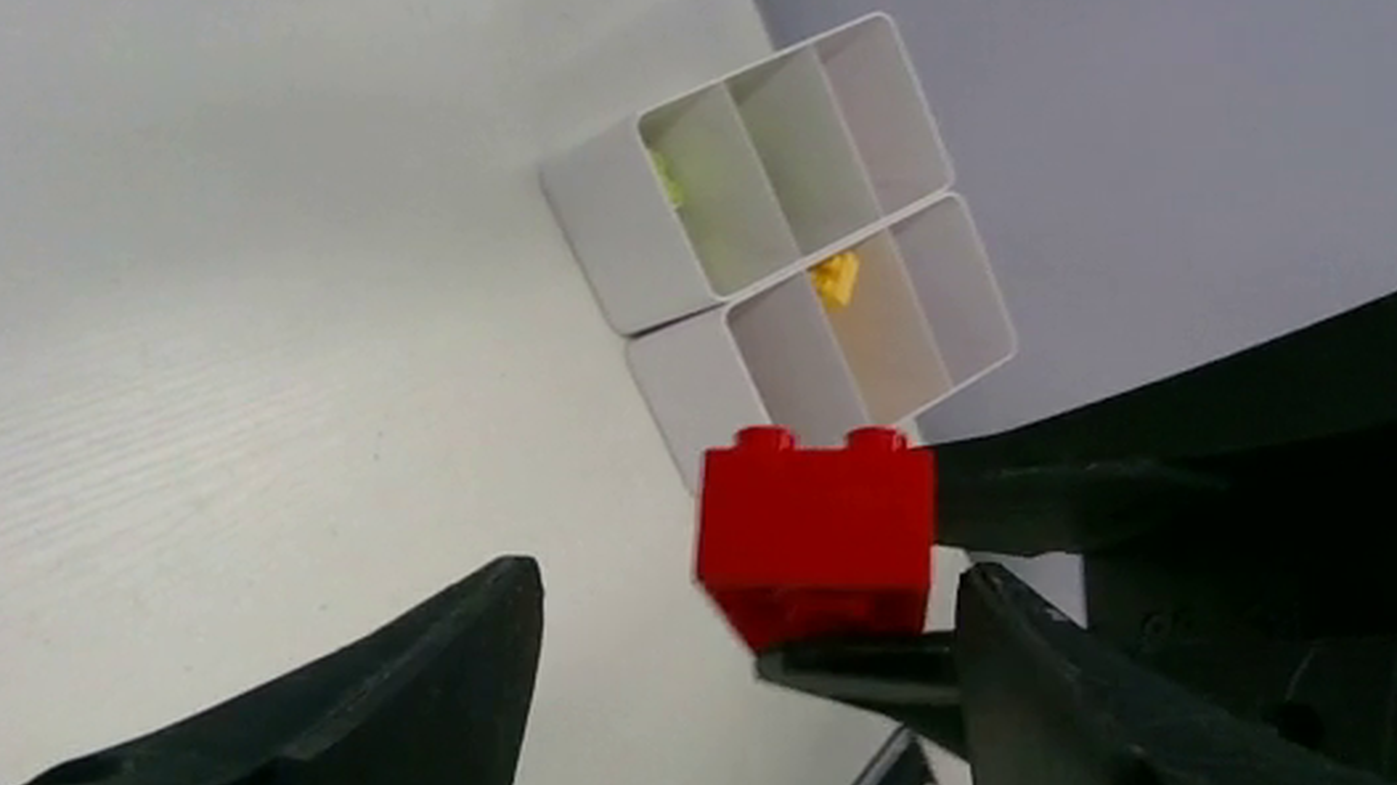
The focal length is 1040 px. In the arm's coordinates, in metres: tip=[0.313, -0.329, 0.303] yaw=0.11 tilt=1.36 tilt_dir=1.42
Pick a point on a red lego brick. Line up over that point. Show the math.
Red lego brick: pixel (817, 537)
Spot straight below the gripper: (741, 578)
Error right in the image ≈ -0.006 m, ignoring height (the point only appears right of the landing spot because of the viewpoint)
Error up in the image ≈ 0.002 m
Image right, in the arm's axes = (cos(yaw), sin(yaw)) = (cos(0.11), sin(0.11)) = (0.994, 0.110)
Image up, in the arm's axes = (-sin(yaw), cos(yaw)) = (-0.110, 0.994)
Move = error right × image right + error up × image up = -0.006 × (0.994, 0.110) + 0.002 × (-0.110, 0.994) = (-0.006, 0.001) m
Goal = tip + move = (0.313, -0.329) + (-0.006, 0.001) = (0.307, -0.328) m
Length of the move = √((-0.006)² + 0.001²) = 0.006 m
Lined up before moving (within 0.02 m)? 0.006 < 0.02, so yes
